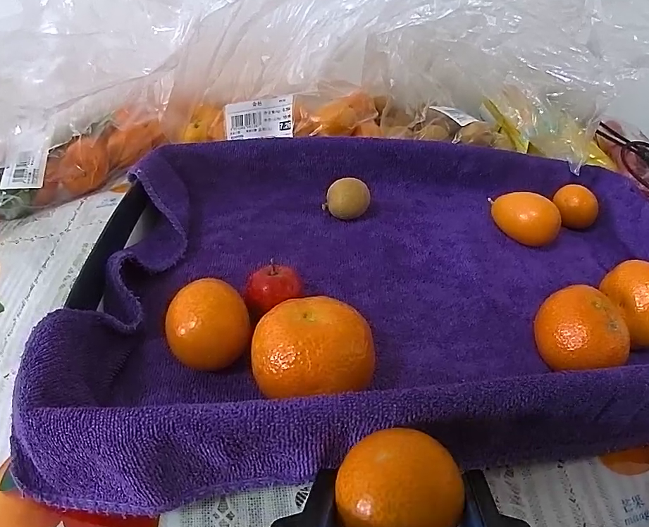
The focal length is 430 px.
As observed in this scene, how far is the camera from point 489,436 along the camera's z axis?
11.4cm

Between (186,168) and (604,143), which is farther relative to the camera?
(604,143)

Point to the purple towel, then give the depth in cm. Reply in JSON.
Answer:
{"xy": [406, 249], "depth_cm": 22.6}

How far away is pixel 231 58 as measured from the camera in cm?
27.8

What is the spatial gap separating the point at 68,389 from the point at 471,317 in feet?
0.538

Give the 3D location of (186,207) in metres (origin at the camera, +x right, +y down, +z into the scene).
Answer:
(-0.079, -0.035, 0.240)

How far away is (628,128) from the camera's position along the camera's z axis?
0.393 m

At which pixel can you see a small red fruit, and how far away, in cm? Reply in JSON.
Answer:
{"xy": [273, 287], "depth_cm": 17.0}

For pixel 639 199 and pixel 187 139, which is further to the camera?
pixel 187 139

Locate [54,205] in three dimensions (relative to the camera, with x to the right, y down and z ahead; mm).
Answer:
(-209, -58, 288)

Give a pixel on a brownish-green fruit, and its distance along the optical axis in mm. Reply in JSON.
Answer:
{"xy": [348, 199], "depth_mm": 240}

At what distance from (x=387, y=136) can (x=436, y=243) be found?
13.3 cm

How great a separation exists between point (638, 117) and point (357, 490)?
58.1 centimetres

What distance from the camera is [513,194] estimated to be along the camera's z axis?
238mm

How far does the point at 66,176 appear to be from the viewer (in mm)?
283

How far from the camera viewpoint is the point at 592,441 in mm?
123

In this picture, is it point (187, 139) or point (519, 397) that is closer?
point (519, 397)

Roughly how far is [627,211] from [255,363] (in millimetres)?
267

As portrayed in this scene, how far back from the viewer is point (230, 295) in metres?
0.154

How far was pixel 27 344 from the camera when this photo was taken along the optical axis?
4.89 inches
